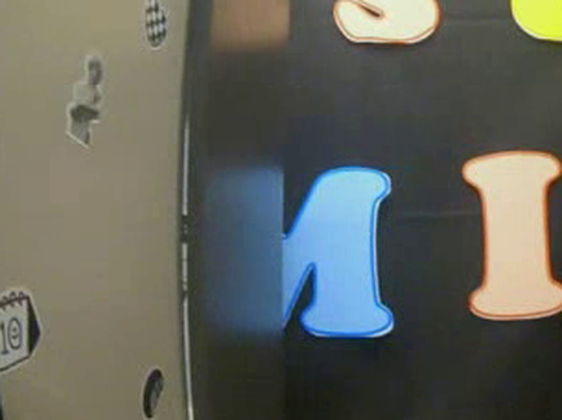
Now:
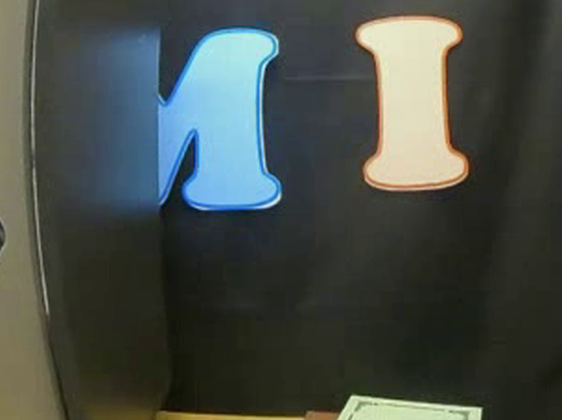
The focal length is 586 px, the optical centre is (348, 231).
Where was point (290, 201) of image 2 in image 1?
[402, 330]
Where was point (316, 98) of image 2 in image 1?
[426, 233]
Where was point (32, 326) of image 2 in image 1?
out of view
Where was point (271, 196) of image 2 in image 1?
[384, 325]
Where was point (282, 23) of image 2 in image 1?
[393, 161]
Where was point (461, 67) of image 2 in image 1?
[561, 199]
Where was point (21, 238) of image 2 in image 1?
[175, 381]
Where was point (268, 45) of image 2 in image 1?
[380, 183]
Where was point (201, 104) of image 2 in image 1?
[319, 239]
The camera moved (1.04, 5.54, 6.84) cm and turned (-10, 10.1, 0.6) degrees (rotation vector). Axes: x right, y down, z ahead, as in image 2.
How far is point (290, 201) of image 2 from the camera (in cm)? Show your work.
Same point in image 1: (402, 330)
Lens distortion: too large to triangulate
Depth ≈ 80.7 cm
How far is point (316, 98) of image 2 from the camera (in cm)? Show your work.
Same point in image 1: (426, 233)
Lens distortion: too large to triangulate
Depth ≈ 79.7 cm
